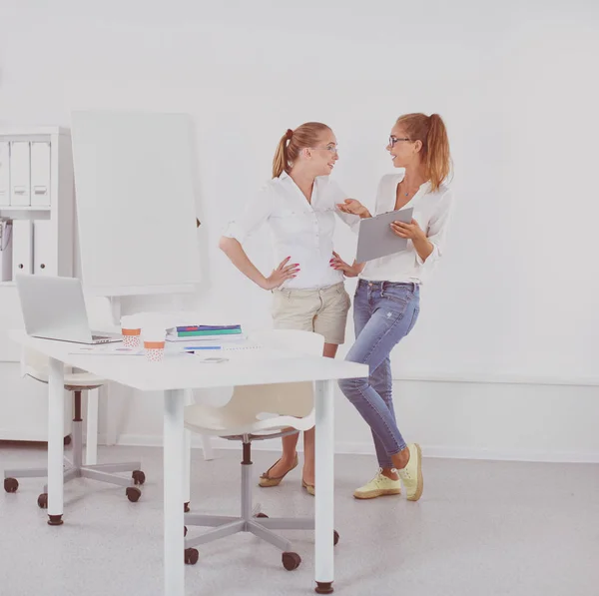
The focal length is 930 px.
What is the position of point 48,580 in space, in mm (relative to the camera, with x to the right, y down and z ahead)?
(-782, 880, 2895)

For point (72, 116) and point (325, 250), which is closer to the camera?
point (325, 250)

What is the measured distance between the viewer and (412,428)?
4875 mm

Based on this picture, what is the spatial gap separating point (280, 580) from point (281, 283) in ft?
4.33

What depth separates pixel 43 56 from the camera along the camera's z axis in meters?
4.98

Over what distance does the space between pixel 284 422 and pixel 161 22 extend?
271 cm

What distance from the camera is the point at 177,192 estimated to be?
15.7 ft

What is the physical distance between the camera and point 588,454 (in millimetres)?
4766

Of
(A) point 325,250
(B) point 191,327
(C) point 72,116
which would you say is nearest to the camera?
(B) point 191,327

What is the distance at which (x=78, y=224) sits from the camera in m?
4.68

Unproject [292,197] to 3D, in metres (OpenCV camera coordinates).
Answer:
(-0.03, -0.42, 3.88)

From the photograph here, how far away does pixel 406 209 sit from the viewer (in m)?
3.56

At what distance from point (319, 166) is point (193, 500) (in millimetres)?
1489

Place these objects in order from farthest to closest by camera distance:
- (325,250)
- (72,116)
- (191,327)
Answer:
(72,116) > (325,250) > (191,327)

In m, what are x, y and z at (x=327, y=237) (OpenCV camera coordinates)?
(0.12, -0.26, 3.93)

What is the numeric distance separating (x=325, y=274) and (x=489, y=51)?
5.53 ft

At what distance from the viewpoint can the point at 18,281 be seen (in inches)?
132

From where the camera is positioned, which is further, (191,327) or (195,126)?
(195,126)

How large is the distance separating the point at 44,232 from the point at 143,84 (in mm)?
944

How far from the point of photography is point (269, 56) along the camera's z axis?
4875 millimetres

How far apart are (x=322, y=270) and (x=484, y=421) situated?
58.7 inches

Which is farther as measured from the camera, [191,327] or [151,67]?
[151,67]

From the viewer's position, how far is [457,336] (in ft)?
15.8
